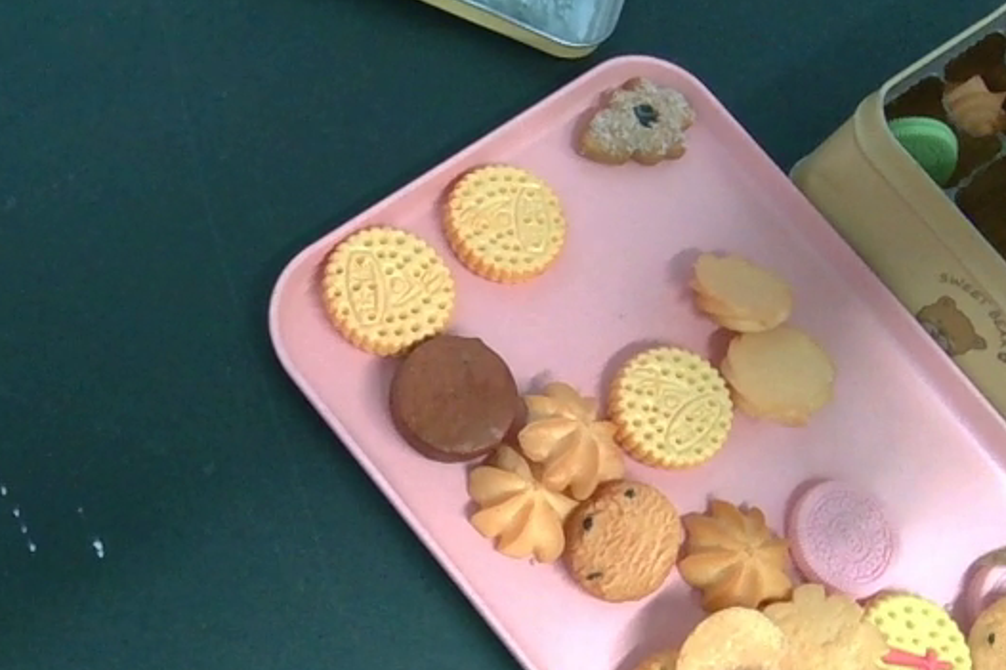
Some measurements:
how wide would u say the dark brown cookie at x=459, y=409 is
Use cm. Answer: 4.4 centimetres
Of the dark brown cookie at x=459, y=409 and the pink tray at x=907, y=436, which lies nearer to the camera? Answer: the dark brown cookie
